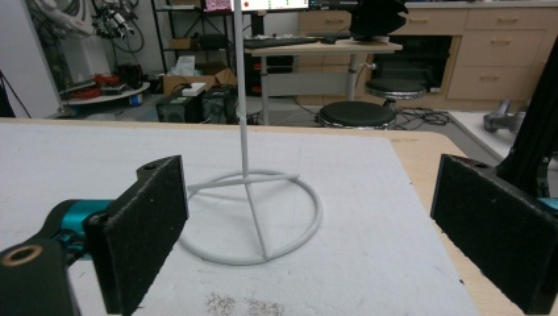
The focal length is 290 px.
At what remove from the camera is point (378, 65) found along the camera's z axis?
2.46 meters

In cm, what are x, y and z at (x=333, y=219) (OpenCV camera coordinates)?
(4.9, 5.5, 25.6)

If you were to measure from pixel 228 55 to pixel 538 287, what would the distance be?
3073 millimetres

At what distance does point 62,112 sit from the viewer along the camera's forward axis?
7.396ft

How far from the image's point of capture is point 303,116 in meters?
2.46

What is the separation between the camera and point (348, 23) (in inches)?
91.84

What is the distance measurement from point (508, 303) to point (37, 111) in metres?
2.67

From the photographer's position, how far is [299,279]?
19.9cm

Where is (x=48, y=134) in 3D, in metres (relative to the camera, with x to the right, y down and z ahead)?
(-0.359, -0.035, 0.441)

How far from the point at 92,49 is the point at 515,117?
344.7 cm

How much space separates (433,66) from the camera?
2.44m

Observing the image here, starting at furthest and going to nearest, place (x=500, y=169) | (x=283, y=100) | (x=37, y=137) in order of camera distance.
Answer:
(x=283, y=100)
(x=500, y=169)
(x=37, y=137)

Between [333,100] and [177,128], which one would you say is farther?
[333,100]

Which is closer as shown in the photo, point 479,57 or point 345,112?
point 345,112

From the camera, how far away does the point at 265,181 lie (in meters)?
0.29

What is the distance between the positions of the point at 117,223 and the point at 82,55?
3176mm

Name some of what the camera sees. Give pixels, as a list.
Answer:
- white wire hat stand (255, 215)

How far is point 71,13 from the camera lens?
2.38 meters
